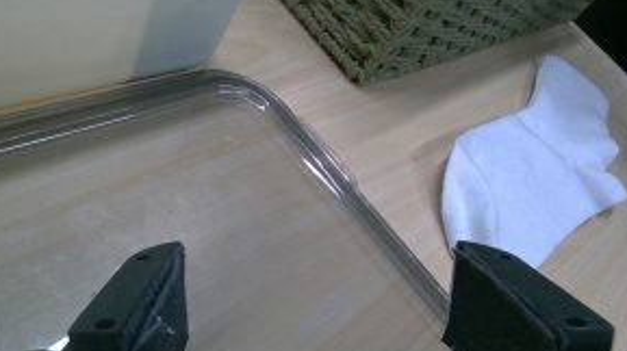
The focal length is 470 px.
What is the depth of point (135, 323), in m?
0.071
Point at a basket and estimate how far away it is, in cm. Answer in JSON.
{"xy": [389, 29], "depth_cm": 22.7}
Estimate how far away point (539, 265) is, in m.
0.242
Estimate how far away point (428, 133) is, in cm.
26.2
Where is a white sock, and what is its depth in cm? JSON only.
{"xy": [530, 185], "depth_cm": 27.4}
